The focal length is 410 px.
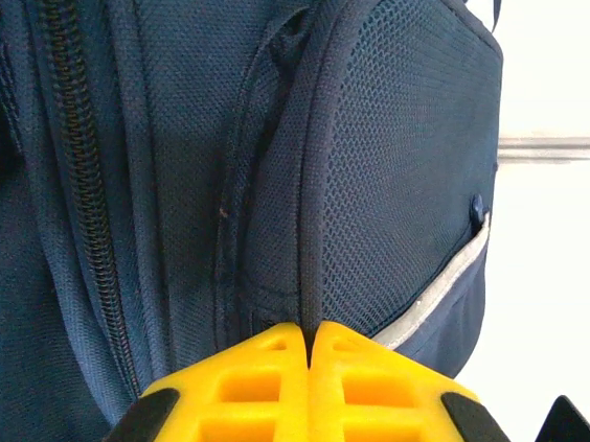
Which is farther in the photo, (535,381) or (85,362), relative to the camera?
(535,381)

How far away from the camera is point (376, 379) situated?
0.231ft

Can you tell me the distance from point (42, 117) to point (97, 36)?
0.021 meters

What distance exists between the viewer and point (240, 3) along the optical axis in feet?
0.313

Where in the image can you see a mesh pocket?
(401, 159)

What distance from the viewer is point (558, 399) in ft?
0.487

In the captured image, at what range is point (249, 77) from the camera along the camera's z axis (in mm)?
101

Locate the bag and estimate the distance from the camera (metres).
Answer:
(182, 128), 0.093 metres

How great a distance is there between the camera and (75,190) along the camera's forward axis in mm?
88

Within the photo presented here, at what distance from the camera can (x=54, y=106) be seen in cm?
8.2

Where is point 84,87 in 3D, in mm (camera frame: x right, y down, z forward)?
(-42, -26, 81)

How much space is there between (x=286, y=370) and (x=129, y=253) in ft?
0.162

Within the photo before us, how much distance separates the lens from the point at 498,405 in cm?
59.1

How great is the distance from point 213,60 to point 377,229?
0.202 feet

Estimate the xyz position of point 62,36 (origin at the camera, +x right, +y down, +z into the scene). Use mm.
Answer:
(-43, -35, 77)

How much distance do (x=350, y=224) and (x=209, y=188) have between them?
0.037 m

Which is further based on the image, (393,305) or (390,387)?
(393,305)

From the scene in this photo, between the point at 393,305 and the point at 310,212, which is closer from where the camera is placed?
the point at 310,212

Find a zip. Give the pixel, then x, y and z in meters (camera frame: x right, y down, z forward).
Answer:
(77, 180), at (-0.046, -0.009, 0.087)

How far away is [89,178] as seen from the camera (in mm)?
87
